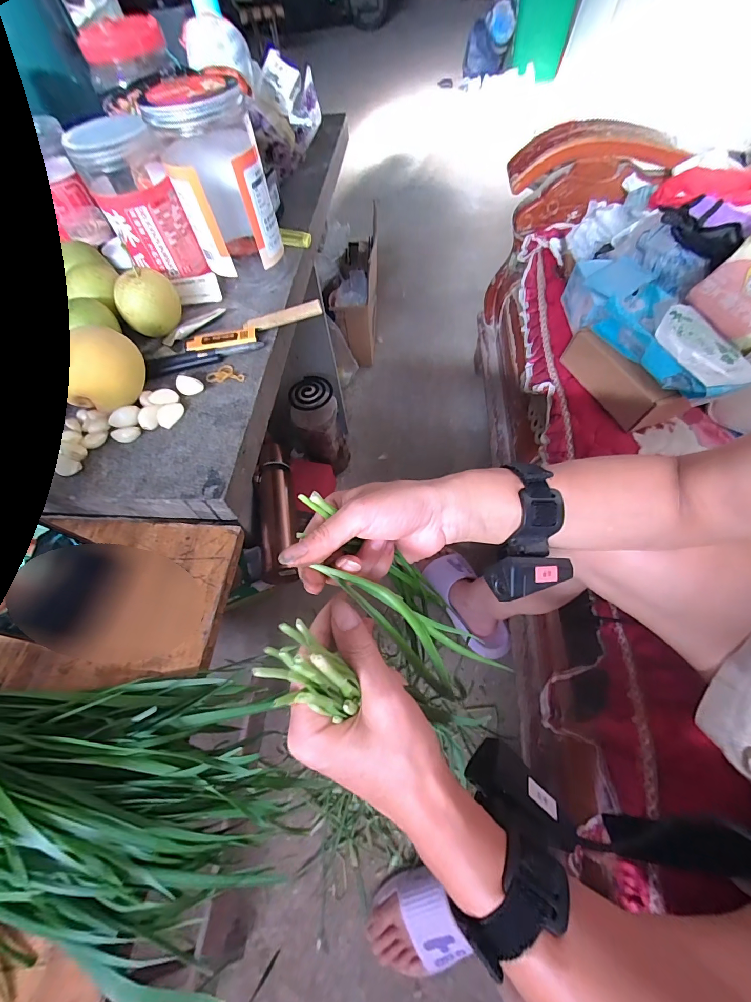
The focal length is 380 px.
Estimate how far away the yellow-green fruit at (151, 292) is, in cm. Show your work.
Edge pixels: (115, 282), (180, 320)
True size ≈ 8.4 cm
Apparent size = √((180 − 115)² + (320 − 282)²) = 75 px
Distance = focal length × true size / apparent size = 380 × 8.4 / 75 = 42.6 cm
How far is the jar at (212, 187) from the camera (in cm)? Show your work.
Edge pixels: (181, 75), (264, 269)
True size ≈ 23.5 cm
Apparent size = √((264 − 181)² + (269 − 75)²) = 211 px
Distance = focal length × true size / apparent size = 380 × 23.5 / 211 = 42.3 cm
